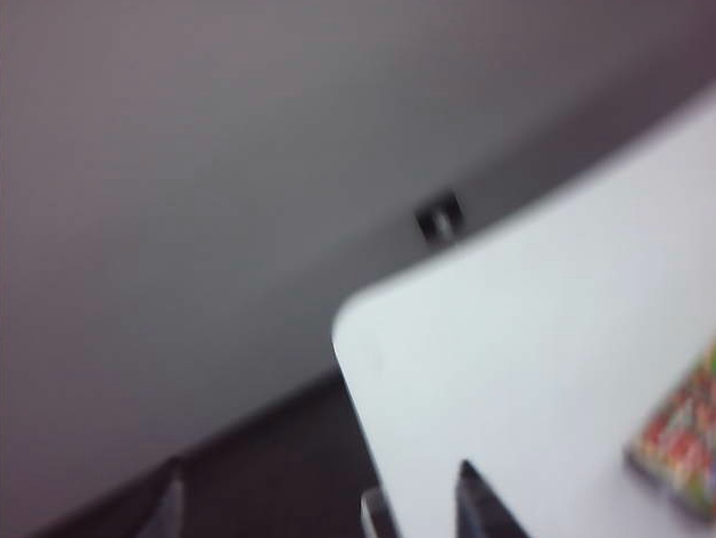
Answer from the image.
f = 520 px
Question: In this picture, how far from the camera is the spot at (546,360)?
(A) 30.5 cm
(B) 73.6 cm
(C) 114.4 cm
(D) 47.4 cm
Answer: D

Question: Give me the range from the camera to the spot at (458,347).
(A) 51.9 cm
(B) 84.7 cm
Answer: A

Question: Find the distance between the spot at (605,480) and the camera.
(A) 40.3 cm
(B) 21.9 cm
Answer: A

